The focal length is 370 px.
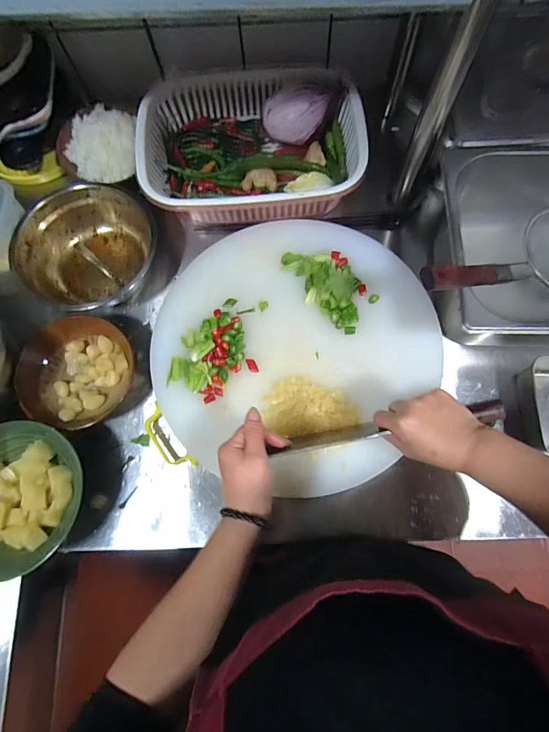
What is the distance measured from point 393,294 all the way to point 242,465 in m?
0.34

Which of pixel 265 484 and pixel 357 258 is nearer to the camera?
pixel 265 484

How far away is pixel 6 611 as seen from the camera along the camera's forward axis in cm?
47.0

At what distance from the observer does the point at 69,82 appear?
606 mm

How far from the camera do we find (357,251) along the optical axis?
1.850ft

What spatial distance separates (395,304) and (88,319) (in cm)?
45.7

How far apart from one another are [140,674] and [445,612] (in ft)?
0.79

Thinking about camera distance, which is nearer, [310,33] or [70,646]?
[310,33]

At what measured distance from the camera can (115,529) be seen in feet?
1.63

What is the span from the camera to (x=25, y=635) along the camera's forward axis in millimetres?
474

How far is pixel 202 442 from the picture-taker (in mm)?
517

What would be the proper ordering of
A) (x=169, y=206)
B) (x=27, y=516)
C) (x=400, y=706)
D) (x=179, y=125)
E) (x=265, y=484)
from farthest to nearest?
(x=179, y=125) → (x=169, y=206) → (x=27, y=516) → (x=265, y=484) → (x=400, y=706)

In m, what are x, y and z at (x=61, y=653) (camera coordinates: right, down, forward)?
(-0.360, 0.489, 0.642)

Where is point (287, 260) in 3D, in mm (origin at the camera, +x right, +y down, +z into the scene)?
(21, -162, 568)

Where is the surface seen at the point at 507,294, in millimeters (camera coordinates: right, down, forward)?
(357, -109, 555)

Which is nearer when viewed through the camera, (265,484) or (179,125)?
(265,484)

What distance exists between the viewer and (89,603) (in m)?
0.69

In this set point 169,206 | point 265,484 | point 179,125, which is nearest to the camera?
point 265,484

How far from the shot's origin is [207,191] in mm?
613

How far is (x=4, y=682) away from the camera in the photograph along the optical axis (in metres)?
0.44

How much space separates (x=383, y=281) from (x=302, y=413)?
235 mm

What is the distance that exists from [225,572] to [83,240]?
21.80 inches

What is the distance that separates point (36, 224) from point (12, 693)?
60.9 cm
